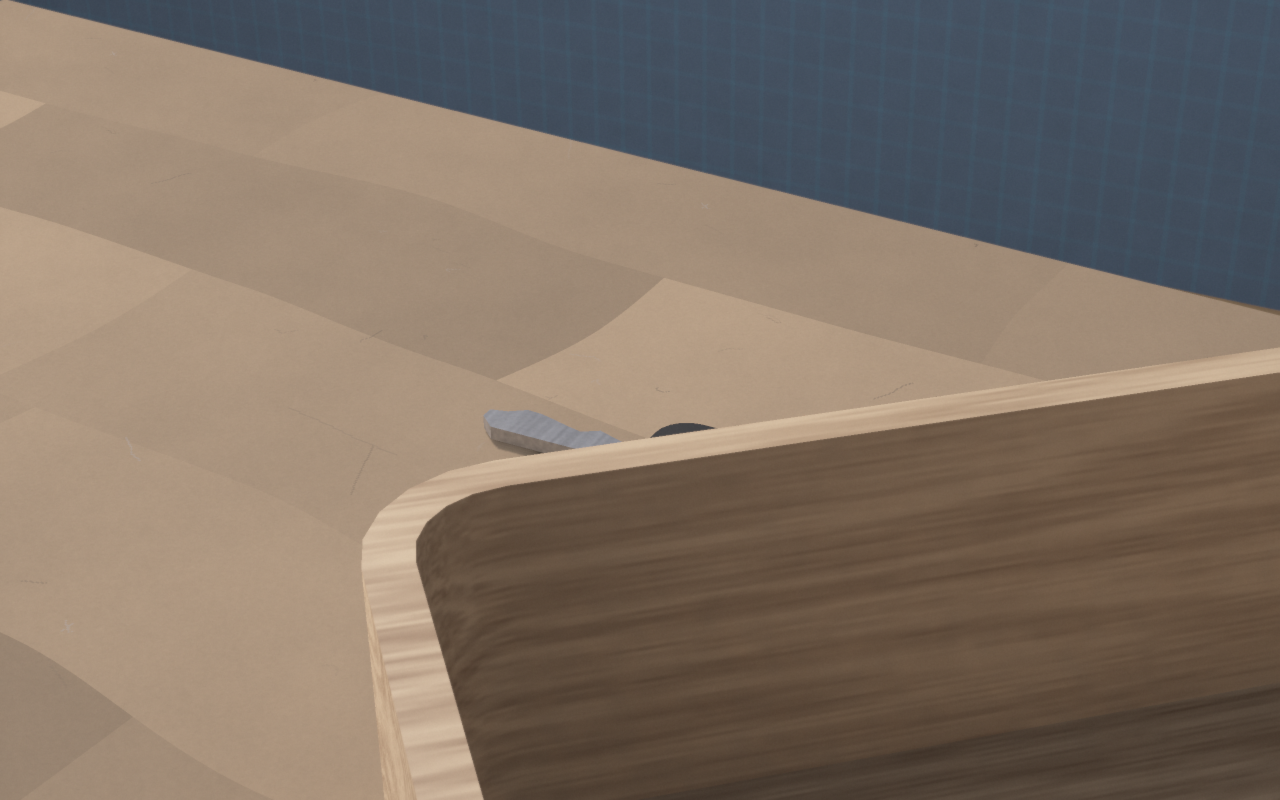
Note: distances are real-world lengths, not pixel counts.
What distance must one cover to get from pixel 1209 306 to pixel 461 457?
144 millimetres

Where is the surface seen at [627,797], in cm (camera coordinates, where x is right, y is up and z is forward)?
(-0.2, -5.0, 25.0)

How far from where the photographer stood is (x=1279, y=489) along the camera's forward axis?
0.252m

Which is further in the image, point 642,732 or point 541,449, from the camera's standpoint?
point 541,449

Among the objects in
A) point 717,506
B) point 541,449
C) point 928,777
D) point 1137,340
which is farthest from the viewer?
point 1137,340

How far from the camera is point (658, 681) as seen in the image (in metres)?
0.242

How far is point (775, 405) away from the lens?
341 millimetres

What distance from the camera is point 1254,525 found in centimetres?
25.4

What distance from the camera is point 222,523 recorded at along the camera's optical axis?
0.312 m

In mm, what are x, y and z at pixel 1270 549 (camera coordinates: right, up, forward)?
(81, -19, 257)

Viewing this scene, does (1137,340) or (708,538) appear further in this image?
(1137,340)

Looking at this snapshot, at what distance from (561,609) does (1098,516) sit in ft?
0.222

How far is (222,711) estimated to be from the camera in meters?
0.271

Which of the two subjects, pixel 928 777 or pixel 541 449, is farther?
pixel 541 449

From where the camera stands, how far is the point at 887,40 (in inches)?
99.20

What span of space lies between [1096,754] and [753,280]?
148 millimetres

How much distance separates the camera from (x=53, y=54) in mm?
498

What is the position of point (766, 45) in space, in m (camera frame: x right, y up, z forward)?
(0.165, 0.461, 2.608)

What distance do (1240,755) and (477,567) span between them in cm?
10.3

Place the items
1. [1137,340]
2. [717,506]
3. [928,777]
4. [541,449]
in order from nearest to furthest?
[717,506] → [928,777] → [541,449] → [1137,340]

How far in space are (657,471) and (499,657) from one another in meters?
0.029

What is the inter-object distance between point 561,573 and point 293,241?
188 mm

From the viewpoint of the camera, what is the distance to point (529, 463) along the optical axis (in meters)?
0.227
